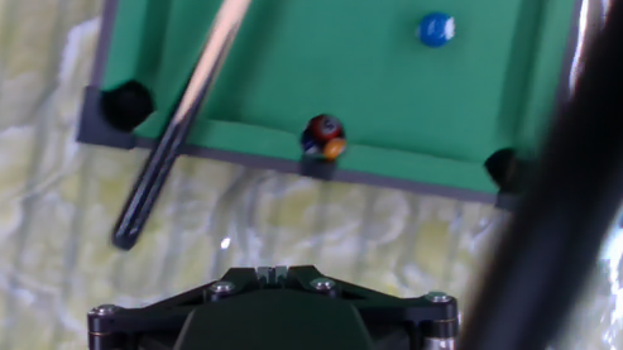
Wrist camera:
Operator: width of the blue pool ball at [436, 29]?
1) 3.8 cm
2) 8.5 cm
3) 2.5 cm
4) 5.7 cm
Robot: 3
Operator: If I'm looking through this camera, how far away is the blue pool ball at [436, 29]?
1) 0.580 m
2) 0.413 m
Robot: 2
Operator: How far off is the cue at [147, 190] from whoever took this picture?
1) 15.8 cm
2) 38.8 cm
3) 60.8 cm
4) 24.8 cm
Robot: 2
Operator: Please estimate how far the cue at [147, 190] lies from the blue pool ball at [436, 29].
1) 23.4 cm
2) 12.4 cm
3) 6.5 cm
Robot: 1
